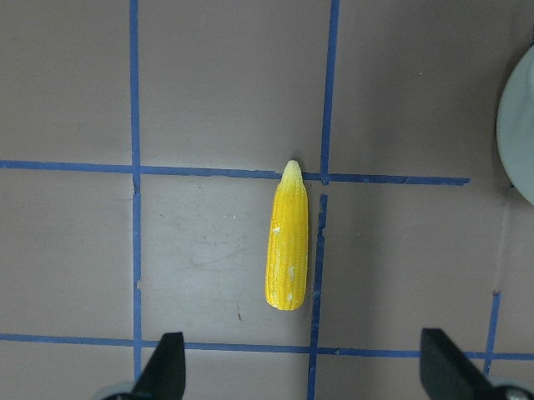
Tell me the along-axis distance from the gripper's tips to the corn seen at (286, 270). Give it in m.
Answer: 0.290
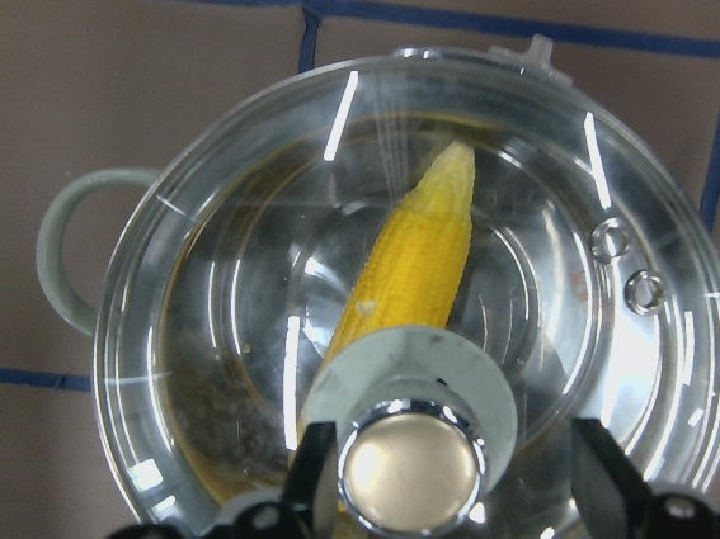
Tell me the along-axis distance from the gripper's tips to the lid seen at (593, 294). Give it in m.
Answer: 0.132
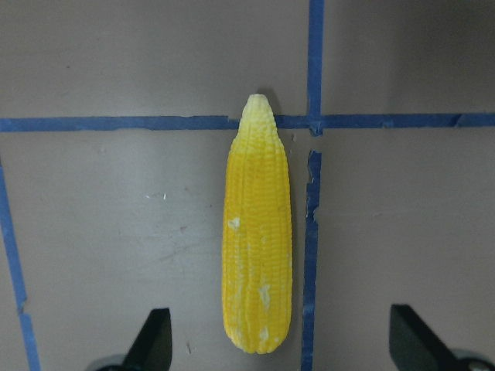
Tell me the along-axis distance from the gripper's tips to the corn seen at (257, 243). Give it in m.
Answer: 0.072
